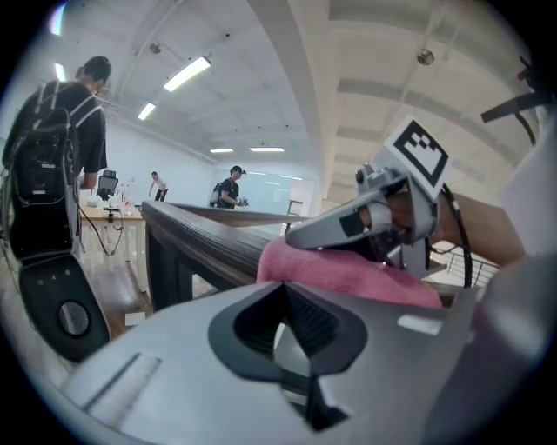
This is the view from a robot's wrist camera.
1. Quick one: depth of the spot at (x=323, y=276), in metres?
Somewhere near 0.117 m.
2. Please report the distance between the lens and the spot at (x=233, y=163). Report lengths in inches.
Roughly 223.5 in from the viewpoint.
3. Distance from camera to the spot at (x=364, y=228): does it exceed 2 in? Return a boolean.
True
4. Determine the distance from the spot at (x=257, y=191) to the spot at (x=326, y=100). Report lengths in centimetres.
They're about 415.3 cm apart.
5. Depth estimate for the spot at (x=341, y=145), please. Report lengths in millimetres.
The camera is 3709 mm from the spot at (x=341, y=145).
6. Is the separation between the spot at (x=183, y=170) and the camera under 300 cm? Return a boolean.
False
